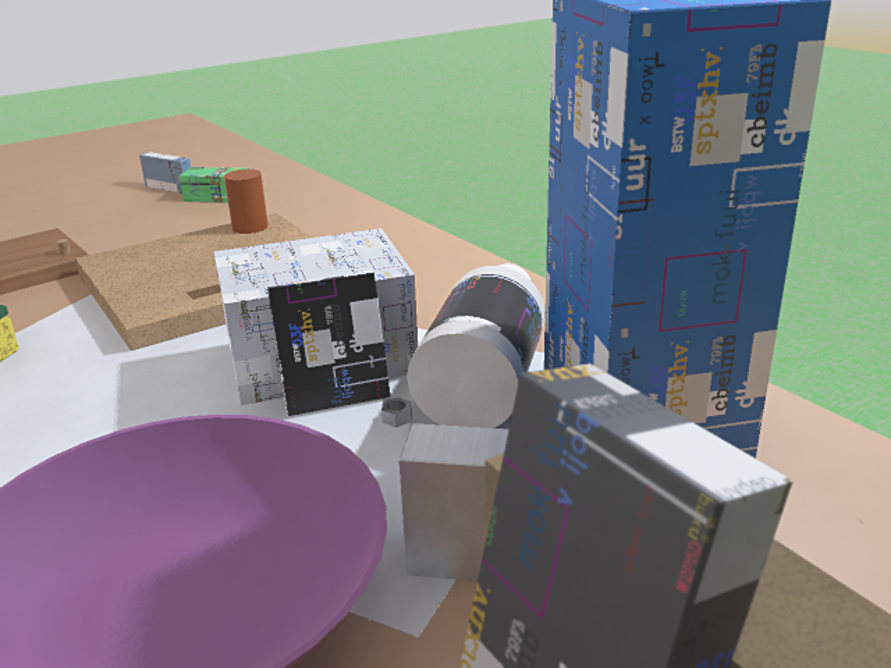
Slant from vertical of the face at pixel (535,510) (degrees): 13 deg
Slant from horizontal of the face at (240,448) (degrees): 50 deg
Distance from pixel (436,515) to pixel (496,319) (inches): 5 in
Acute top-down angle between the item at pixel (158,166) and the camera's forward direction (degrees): 59 deg
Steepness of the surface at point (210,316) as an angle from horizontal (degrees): 90 deg
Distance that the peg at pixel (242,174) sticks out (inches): 2 in
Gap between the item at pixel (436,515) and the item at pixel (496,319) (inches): 3 in
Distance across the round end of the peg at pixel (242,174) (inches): 1 in
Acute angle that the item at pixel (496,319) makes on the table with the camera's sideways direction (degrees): 75 deg
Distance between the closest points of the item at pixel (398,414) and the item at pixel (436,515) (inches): 4 in
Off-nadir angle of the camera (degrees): 62 deg
